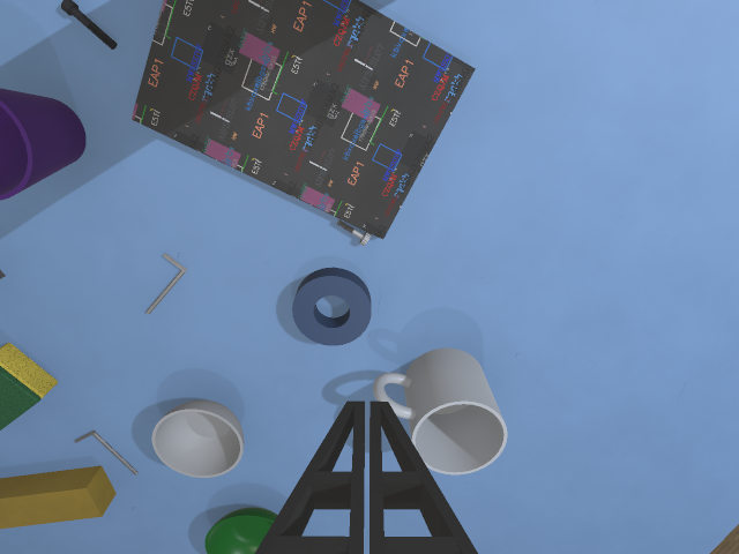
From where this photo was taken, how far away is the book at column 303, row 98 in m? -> About 0.320 meters from the camera.
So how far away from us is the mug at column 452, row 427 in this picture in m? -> Depth: 0.429 meters.
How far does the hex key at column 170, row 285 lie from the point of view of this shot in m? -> Looks like 0.387 meters.
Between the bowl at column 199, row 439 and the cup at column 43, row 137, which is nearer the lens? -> Should be the cup.
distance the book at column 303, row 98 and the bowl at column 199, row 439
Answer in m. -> About 0.352 meters, straight-line.
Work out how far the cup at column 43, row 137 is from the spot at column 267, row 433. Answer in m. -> Around 0.327 meters.
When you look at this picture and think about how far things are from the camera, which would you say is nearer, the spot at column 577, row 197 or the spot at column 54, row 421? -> Going with the spot at column 577, row 197.
